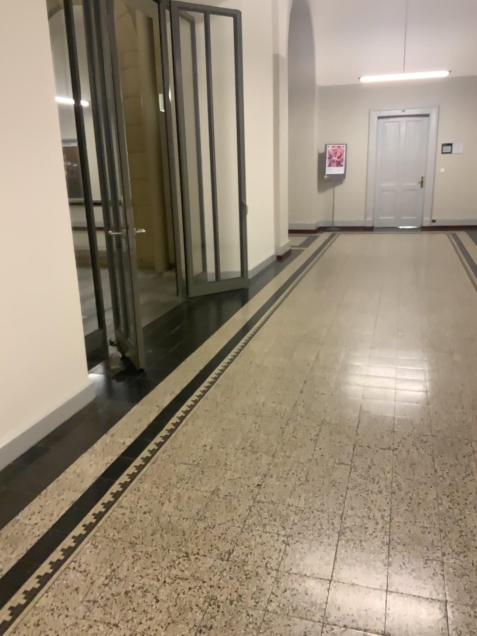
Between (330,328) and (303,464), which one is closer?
(303,464)

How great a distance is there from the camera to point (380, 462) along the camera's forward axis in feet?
8.89

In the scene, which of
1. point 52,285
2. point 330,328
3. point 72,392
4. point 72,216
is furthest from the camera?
point 330,328

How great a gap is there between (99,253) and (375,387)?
2458 millimetres

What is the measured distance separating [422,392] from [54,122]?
2824mm

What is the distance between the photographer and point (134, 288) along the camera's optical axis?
3.85m

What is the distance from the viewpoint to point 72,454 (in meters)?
2.87

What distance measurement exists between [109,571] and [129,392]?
169cm

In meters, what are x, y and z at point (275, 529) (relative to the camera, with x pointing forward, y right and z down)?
(2.24, 0.16, 0.92)

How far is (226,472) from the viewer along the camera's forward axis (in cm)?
267

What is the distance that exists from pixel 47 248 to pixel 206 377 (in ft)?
4.82

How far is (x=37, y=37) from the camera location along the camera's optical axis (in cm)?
291

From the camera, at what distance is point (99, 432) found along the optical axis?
310 centimetres

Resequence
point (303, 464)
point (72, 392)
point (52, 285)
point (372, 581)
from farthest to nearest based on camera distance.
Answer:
point (72, 392), point (52, 285), point (303, 464), point (372, 581)

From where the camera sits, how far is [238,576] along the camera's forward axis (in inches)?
78.5

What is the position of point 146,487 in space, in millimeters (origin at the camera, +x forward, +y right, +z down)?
(2566, -439, 850)

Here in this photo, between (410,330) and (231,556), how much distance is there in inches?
125

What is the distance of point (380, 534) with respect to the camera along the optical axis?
219cm

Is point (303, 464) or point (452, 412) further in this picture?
point (452, 412)

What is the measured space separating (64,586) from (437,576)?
4.54 ft

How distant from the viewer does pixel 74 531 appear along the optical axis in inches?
89.3

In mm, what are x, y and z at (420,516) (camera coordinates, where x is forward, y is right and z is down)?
(2287, 785, 885)
